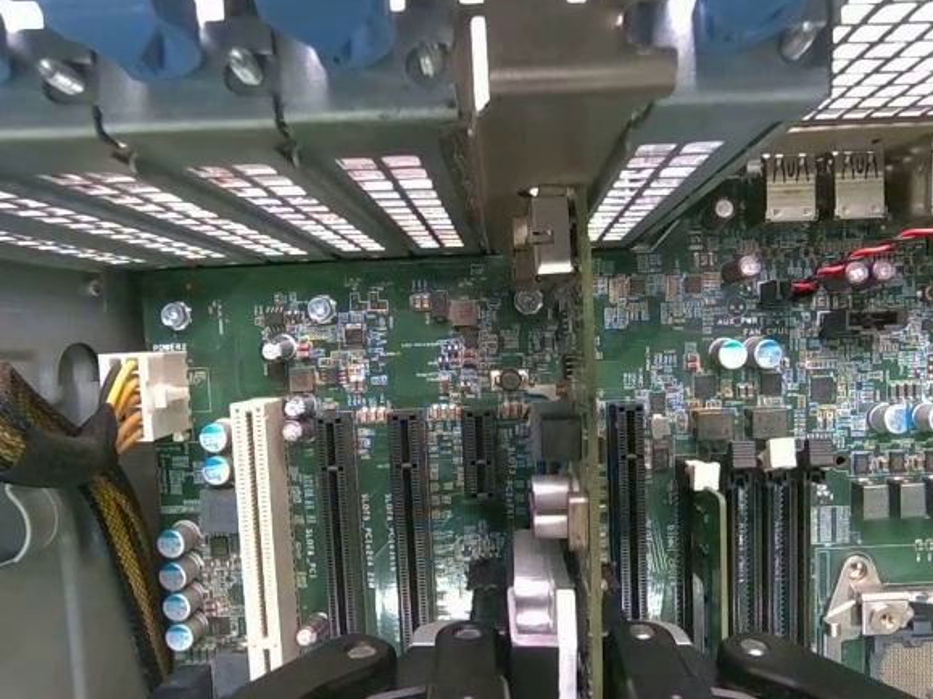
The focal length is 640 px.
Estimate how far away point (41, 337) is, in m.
0.152
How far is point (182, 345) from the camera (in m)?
0.182
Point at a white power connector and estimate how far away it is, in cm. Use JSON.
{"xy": [163, 369], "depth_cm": 16.8}
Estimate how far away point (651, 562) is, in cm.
18.5
